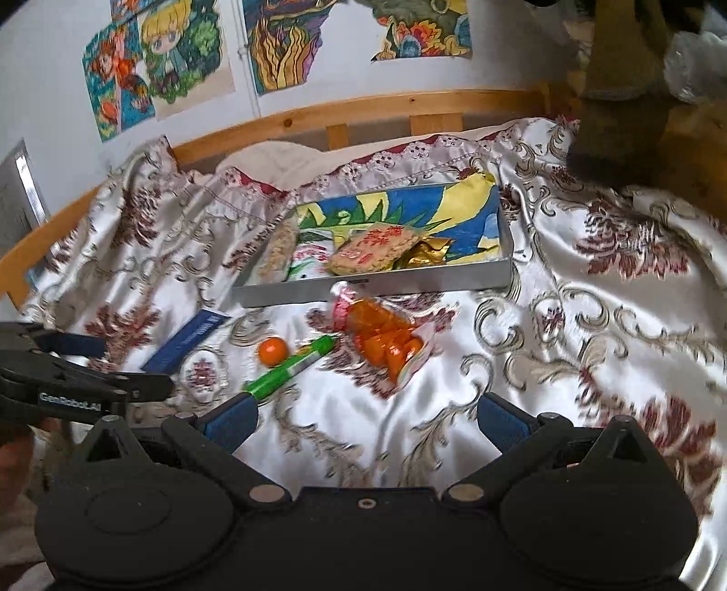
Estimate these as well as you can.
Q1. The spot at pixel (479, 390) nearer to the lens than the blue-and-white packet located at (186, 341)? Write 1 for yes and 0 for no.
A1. 1

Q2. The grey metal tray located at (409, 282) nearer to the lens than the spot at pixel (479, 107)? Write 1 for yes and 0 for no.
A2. 1

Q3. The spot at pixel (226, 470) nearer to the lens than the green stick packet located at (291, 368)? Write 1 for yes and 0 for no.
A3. 1

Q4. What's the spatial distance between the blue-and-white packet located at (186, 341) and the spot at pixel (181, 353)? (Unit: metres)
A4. 0.018 m

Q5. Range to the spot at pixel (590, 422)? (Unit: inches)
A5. 7.7 in

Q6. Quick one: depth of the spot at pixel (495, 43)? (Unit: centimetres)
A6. 56.5 cm

